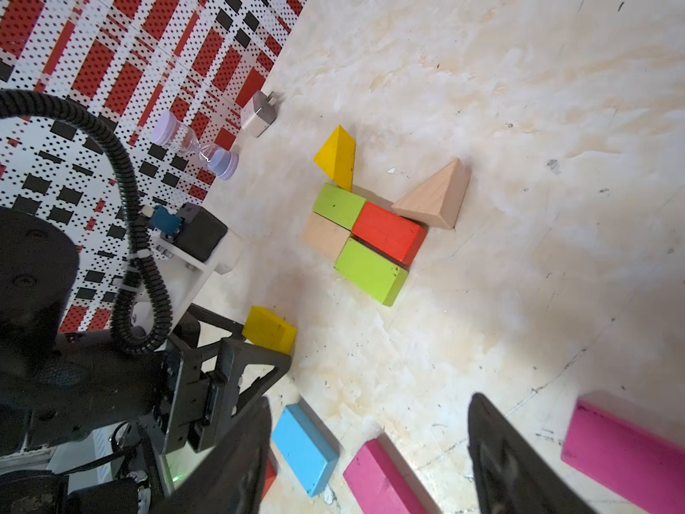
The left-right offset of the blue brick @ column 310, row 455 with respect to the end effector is 4 cm to the left.
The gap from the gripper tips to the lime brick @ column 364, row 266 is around 14 cm.
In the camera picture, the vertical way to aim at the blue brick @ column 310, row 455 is down.
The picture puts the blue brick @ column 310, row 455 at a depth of 22 cm.
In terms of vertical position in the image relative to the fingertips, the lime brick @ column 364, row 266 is further up.
